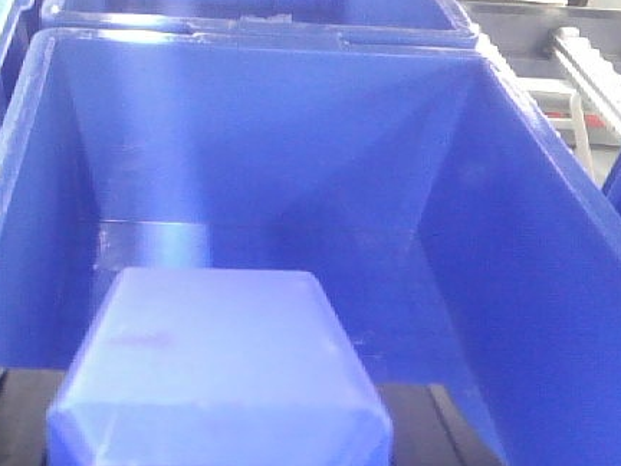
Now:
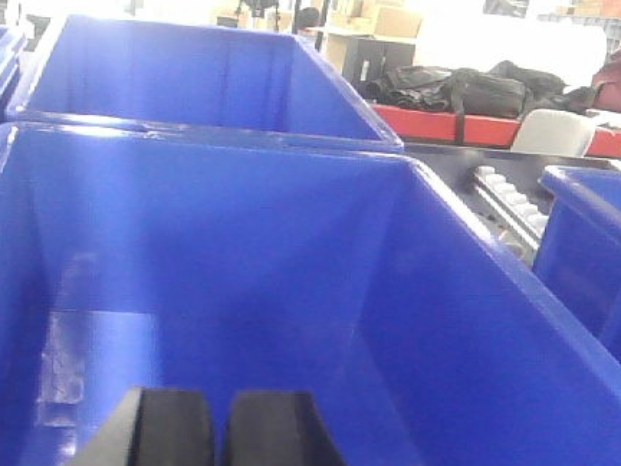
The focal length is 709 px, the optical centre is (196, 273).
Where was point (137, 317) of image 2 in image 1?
[187, 227]
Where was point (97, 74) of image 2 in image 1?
out of view
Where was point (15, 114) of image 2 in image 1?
[50, 17]
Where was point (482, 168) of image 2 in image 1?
[564, 30]
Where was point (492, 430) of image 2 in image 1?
[555, 370]
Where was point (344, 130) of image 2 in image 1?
[411, 14]
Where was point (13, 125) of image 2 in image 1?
[50, 34]
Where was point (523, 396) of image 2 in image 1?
[593, 342]
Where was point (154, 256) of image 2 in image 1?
[203, 166]
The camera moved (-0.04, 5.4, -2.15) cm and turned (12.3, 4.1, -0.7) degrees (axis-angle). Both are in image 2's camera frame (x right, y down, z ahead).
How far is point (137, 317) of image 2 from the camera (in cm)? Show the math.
Match in image 1: (187, 227)
Lens distortion: small
Without the rotation = (187, 227) rotated by (-12.3, -4.1, 0.7) degrees = (135, 380)
Shift in y = 380 - 317 = 63 px
Pixels from centre = 380 - 273 = 107 px
Depth = (focal length * move down - pixels from centre * move ahead) / shift = (709 * 5.4 - 107 * (-2.15)) / 63 = (3828.6 - (-230.05)) / 63 = 4058.65 / 63 = 64.4 cm
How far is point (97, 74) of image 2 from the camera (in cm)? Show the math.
Match in image 1: out of view, so can't triangulate
Depth by eye ≈ 100.3 cm
